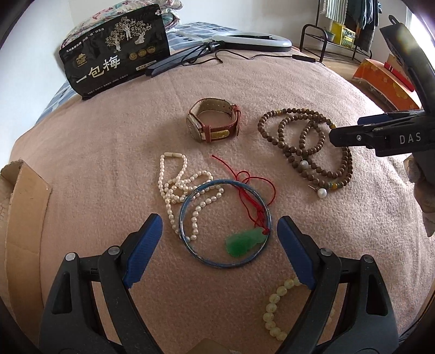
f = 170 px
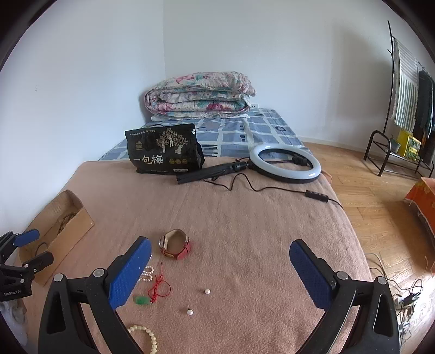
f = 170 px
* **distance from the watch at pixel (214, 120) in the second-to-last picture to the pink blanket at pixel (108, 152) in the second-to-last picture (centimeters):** 13.4
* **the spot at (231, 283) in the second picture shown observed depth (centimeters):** 24.3
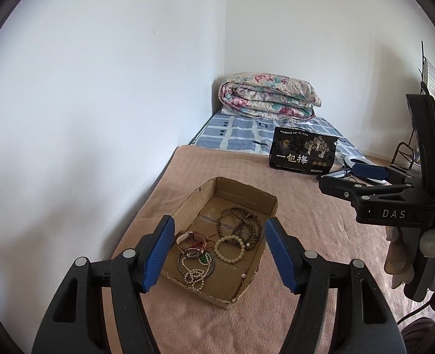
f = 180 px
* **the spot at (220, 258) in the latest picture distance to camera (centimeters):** 31.2
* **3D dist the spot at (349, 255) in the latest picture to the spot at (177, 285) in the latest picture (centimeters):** 38.4
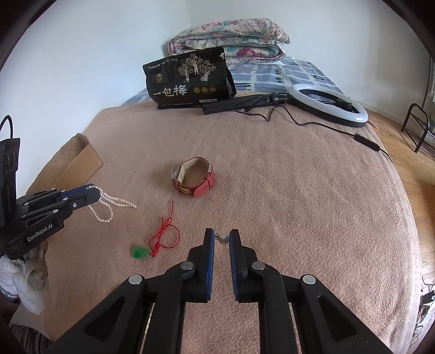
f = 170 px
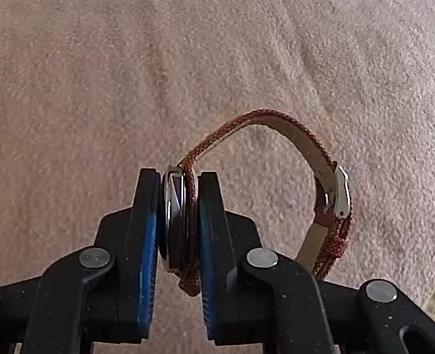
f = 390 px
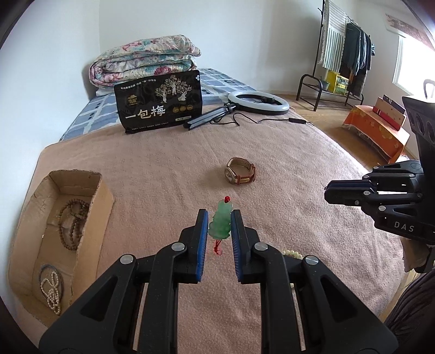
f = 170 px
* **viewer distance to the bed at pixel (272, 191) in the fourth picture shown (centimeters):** 21.2
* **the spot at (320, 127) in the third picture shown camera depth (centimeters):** 117.7
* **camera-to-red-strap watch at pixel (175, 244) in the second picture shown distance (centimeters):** 30.5
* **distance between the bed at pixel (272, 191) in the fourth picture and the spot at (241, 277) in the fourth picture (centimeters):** 15.9
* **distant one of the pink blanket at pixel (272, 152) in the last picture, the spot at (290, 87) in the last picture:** spot at (290, 87) in the last picture
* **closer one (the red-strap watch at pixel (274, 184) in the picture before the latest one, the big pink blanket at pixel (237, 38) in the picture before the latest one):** red-strap watch
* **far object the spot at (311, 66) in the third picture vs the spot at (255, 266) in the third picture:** spot at (311, 66) in the third picture
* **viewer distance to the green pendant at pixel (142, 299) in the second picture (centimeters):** 21.2
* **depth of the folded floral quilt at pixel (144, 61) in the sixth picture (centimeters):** 82.1
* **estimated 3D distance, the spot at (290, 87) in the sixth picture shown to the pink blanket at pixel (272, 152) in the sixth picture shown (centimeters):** 207.4
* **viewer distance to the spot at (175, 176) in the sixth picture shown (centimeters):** 31.4
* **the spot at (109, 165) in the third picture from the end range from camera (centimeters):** 30.3
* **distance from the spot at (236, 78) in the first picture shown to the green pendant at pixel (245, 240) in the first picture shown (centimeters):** 24.6
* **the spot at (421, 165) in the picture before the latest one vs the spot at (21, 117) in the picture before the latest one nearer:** spot at (21, 117) in the picture before the latest one
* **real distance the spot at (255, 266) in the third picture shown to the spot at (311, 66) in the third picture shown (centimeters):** 175.9
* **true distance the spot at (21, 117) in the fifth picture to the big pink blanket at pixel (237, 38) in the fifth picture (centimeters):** 13.5
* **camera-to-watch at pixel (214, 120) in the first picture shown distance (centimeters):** 18.6
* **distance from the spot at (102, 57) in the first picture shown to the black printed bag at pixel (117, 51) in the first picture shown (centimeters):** 3.3
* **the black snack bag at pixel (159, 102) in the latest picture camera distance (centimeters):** 40.8
